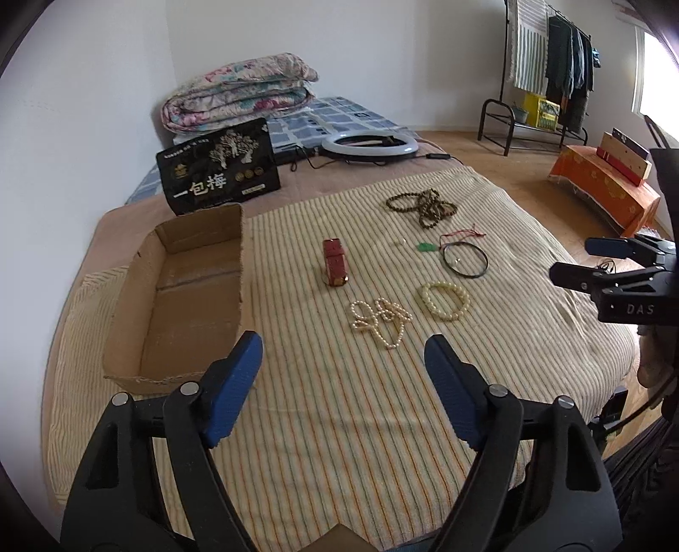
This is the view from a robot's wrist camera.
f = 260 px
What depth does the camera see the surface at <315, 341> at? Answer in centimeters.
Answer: 27.0 centimeters or so.
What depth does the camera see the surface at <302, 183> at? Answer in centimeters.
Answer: 52.4 centimeters or so.
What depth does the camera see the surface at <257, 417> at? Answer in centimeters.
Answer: 21.3 centimeters or so.
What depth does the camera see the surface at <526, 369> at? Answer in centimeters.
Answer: 22.3 centimeters or so.
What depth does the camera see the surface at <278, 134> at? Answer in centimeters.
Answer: 85.6 centimeters or so.
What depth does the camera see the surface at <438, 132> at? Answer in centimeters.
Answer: 178.4 centimeters or so.
